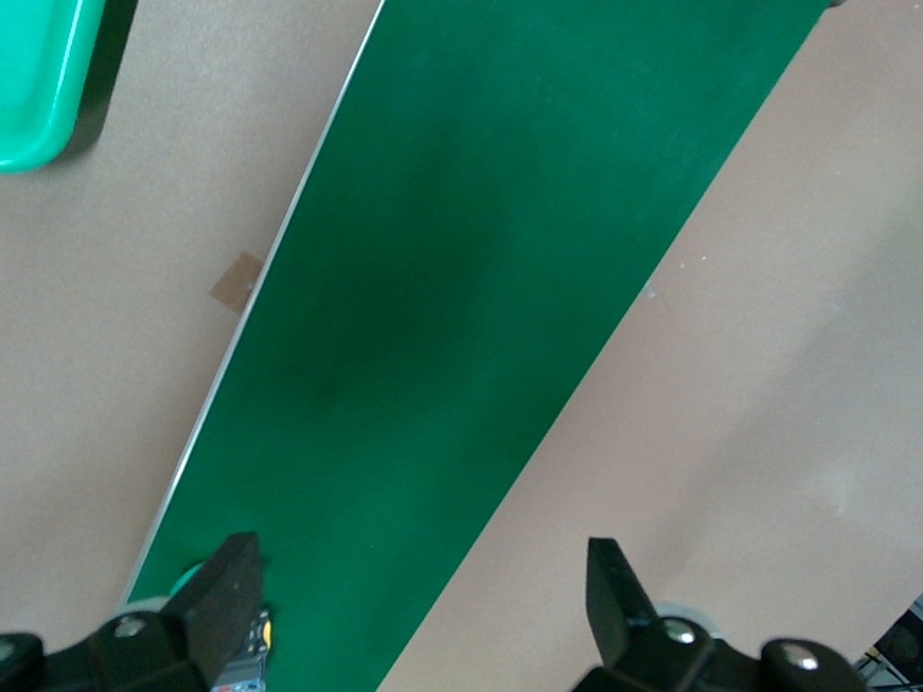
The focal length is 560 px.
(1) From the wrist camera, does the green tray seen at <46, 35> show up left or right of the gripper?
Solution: left
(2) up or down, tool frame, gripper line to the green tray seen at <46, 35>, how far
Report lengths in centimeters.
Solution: 17.4 up
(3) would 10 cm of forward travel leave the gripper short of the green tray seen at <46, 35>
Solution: No.
